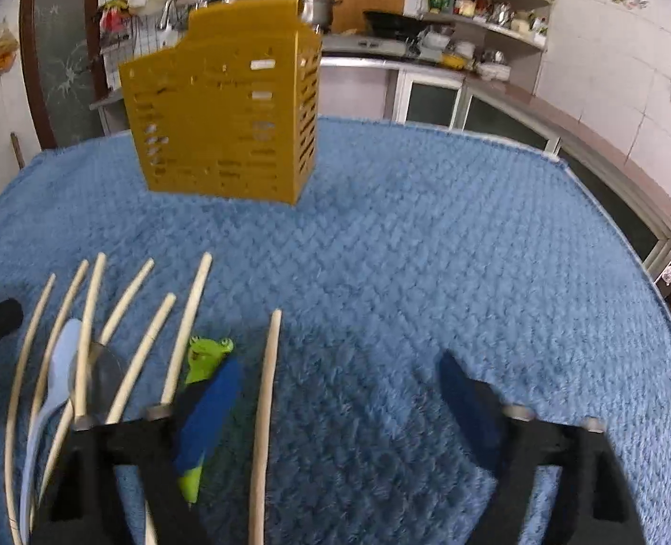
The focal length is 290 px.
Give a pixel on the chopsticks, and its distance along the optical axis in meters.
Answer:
(189, 321), 0.142 meters

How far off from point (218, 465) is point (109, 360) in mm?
82

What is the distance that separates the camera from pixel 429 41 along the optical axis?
1144mm

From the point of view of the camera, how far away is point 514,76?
118.8 cm

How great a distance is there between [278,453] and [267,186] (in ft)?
0.594

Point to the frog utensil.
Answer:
[206, 355]

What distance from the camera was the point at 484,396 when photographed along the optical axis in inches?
3.01

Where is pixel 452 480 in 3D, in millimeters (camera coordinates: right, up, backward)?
(53, -94, -100)

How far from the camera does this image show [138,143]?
0.193 meters

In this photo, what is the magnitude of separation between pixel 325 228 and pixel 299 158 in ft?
0.188

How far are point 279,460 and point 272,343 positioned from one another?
0.057 metres

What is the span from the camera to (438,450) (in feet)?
0.361

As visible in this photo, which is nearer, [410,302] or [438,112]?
[410,302]

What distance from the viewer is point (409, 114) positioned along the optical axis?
3.606 ft

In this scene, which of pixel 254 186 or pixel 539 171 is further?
pixel 539 171

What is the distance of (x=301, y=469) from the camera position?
0.103 metres

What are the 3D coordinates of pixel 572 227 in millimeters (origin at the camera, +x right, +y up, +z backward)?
(263, 50, -243)

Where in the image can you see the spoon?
[58,365]

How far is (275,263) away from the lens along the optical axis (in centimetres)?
17.9

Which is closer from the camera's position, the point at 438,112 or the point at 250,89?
the point at 250,89
